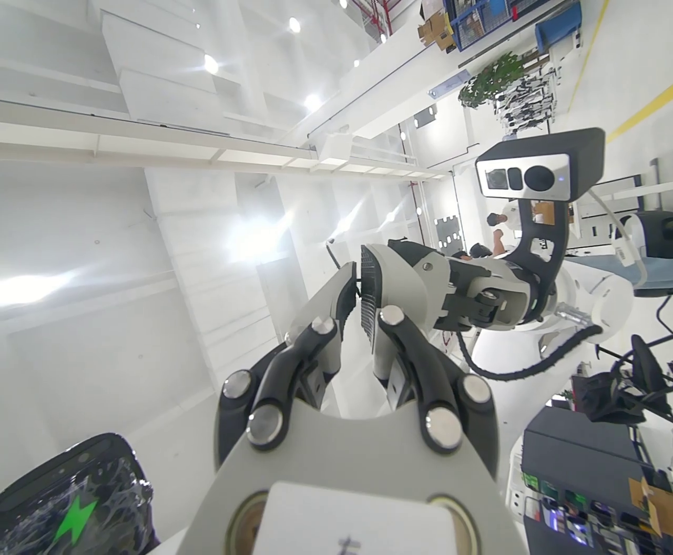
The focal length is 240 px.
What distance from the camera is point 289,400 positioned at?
66 mm

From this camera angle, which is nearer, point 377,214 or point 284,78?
point 284,78

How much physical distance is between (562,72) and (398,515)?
21.902ft

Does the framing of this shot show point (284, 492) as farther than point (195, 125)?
No

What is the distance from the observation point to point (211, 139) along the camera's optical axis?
12.059 feet

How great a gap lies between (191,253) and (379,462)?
4861 millimetres

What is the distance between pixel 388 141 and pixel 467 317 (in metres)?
7.514

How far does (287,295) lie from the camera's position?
190.37 inches

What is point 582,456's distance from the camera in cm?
335.5

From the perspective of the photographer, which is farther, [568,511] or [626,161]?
[568,511]

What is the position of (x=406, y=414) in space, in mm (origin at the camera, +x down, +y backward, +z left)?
(41, -62, -13)

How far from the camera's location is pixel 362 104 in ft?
16.561

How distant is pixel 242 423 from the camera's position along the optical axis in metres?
0.064

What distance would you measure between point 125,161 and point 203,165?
0.963m

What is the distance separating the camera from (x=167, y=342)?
373.7 centimetres

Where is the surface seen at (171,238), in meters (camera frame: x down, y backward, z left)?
(-0.348, -3.853, 3.064)

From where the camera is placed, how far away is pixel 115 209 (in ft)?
11.698

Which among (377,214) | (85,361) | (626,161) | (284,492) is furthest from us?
(377,214)

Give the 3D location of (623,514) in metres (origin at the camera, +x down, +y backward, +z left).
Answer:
(3.149, -2.812, -3.289)

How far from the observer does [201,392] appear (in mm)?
3918

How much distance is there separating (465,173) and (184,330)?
756.1cm

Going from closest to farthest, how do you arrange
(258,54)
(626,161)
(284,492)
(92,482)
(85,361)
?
1. (284,492)
2. (92,482)
3. (626,161)
4. (85,361)
5. (258,54)

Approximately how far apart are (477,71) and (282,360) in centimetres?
605.2
